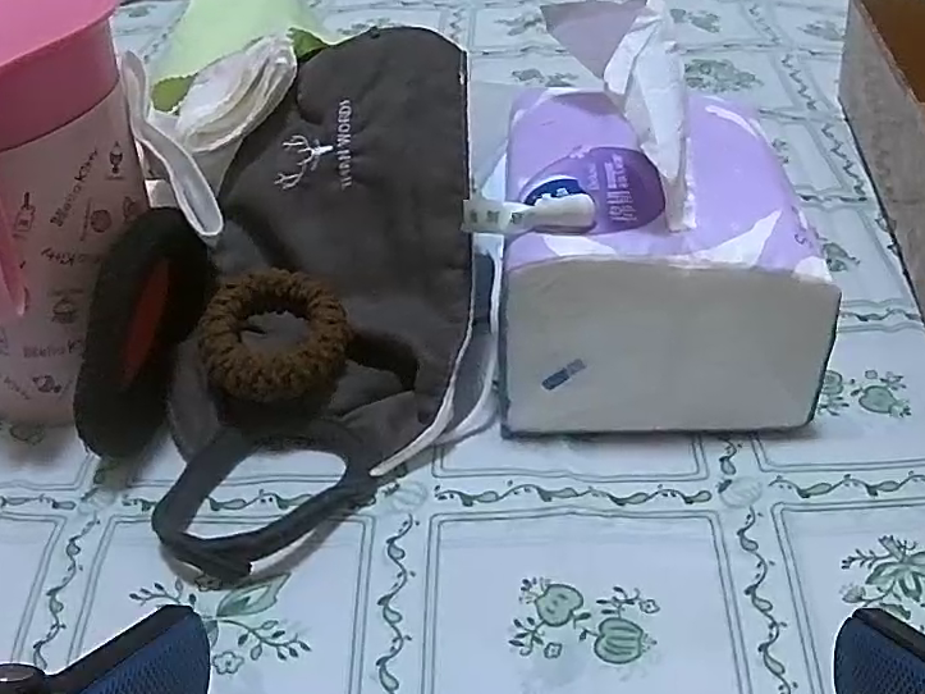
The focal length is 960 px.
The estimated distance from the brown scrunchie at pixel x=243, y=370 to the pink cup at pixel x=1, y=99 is 11 cm.
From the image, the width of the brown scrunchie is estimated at 5 cm.
